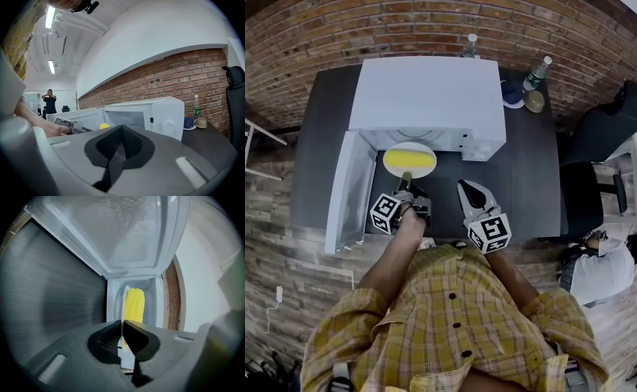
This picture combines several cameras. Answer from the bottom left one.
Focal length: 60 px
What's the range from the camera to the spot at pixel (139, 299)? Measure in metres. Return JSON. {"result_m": 0.13}
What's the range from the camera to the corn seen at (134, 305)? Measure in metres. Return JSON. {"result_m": 0.13}
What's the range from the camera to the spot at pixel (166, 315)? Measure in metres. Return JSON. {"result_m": 0.56}
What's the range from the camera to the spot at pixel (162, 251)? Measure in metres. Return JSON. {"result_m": 0.10}
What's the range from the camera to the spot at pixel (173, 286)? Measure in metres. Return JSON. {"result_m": 0.57}
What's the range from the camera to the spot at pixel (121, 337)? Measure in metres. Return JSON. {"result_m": 0.10}
